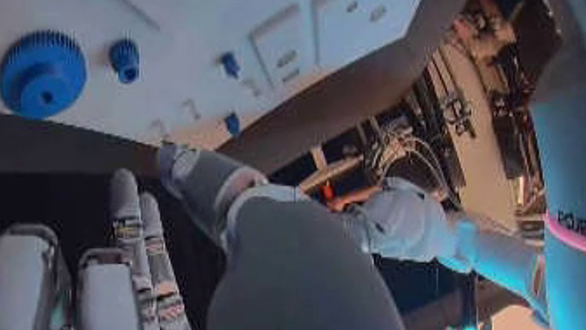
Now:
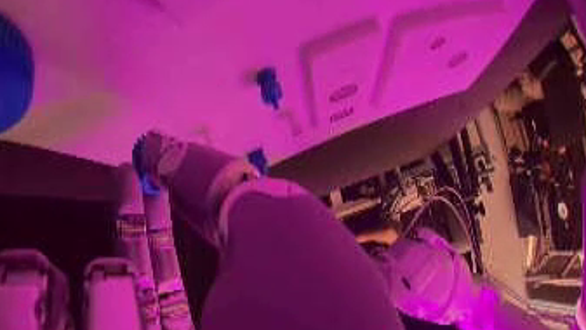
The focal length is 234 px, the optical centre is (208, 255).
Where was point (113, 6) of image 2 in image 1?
[130, 28]
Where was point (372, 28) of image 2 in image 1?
[297, 10]
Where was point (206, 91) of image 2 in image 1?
[187, 73]
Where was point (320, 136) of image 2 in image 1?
[280, 96]
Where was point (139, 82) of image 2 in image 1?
[144, 73]
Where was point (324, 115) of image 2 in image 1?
[277, 79]
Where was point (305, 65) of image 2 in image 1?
[254, 45]
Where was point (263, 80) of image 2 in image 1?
[225, 61]
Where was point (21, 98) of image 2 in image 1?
[77, 85]
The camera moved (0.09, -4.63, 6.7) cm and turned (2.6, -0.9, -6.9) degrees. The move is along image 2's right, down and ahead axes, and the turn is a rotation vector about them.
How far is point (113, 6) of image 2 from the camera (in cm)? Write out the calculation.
Match in image 1: (130, 28)
Lens distortion: too large to triangulate
Estimated depth ~ 7.1 cm
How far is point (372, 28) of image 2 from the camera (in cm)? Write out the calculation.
Match in image 1: (297, 10)
Lens distortion: too large to triangulate
Estimated depth ~ 9.7 cm
